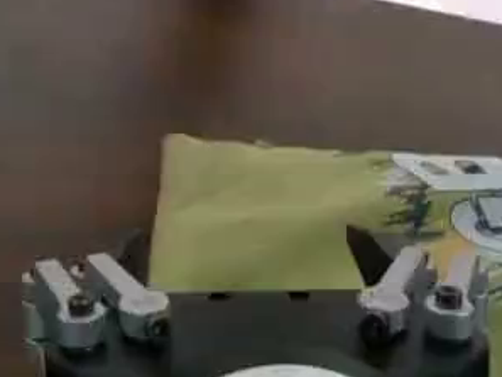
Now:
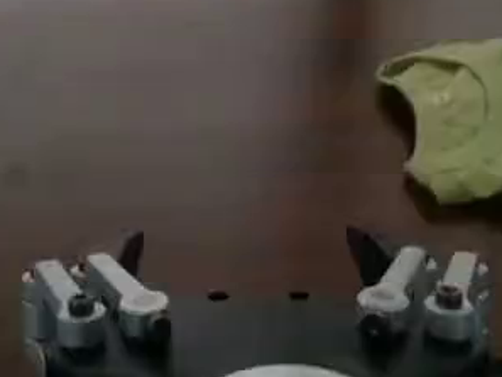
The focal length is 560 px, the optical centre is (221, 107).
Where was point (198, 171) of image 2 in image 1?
out of view
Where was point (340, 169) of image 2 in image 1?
hidden
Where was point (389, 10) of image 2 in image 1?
[266, 35]
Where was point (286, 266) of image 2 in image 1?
out of view
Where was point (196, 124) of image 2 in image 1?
out of view
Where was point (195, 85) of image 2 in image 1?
out of view
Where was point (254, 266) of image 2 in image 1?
out of view
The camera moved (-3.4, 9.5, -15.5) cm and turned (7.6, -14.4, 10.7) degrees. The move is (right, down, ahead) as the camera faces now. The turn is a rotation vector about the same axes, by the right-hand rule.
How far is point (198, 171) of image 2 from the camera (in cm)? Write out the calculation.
Match in image 1: out of view, so can't triangulate
Depth by eye ≈ 40.2 cm
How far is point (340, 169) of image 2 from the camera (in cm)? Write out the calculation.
Match in image 1: hidden, so can't triangulate
Depth by eye ≈ 39.5 cm
